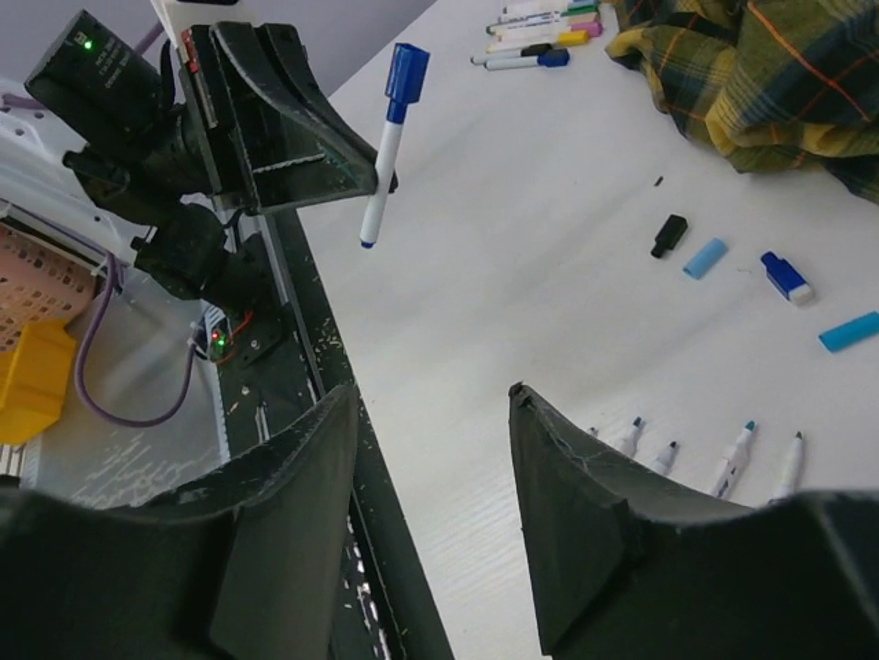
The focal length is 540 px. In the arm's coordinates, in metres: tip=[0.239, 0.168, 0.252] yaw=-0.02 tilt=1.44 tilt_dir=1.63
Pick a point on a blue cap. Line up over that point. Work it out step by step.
Blue cap: at (407, 72)
Where the gripper would land: (627, 528)
Error right in the picture ~ -0.014 m
Error up in the picture ~ 0.157 m
Picture right, in the arm's axes = (cos(yaw), sin(yaw)) = (cos(-0.02), sin(-0.02)) = (1.000, -0.020)
Picture up, in the arm's axes = (-sin(yaw), cos(yaw)) = (0.020, 1.000)
Move = error right * picture right + error up * picture up = -0.014 * (1.000, -0.020) + 0.157 * (0.020, 1.000) = (-0.011, 0.157) m
Target = tip + move = (0.239, 0.168) + (-0.011, 0.157) = (0.228, 0.325) m
Length of the move = sqrt((-0.011)**2 + 0.157**2) = 0.157 m
Already lined up (within 0.02 m)? 0.157 >= 0.02, so no
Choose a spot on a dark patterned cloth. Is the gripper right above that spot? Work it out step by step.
Dark patterned cloth: at (771, 81)
Where the gripper would land: (627, 528)
Error right in the picture ~ 0.140 m
Error up in the picture ~ 0.206 m
Picture right, in the arm's axes = (cos(yaw), sin(yaw)) = (cos(-0.02), sin(-0.02)) = (1.000, -0.020)
Picture up, in the arm's axes = (-sin(yaw), cos(yaw)) = (0.020, 1.000)
Move = error right * picture right + error up * picture up = 0.140 * (1.000, -0.020) + 0.206 * (0.020, 1.000) = (0.144, 0.203) m
Target = tip + move = (0.239, 0.168) + (0.144, 0.203) = (0.383, 0.371) m
Length of the move = sqrt(0.144**2 + 0.203**2) = 0.249 m
Lined up (within 0.02 m)? 0.249 >= 0.02, so no
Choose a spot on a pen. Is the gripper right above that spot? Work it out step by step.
Pen: at (736, 457)
Where the gripper would land: (627, 528)
Error right in the picture ~ 0.071 m
Error up in the picture ~ 0.031 m
Picture right, in the arm's axes = (cos(yaw), sin(yaw)) = (cos(-0.02), sin(-0.02)) = (1.000, -0.020)
Picture up, in the arm's axes = (-sin(yaw), cos(yaw)) = (0.020, 1.000)
Move = error right * picture right + error up * picture up = 0.071 * (1.000, -0.020) + 0.031 * (0.020, 1.000) = (0.072, 0.030) m
Target = tip + move = (0.239, 0.168) + (0.072, 0.030) = (0.311, 0.198) m
Length of the move = sqrt(0.072**2 + 0.030**2) = 0.078 m
Lined up (within 0.02 m)? 0.078 >= 0.02, so no
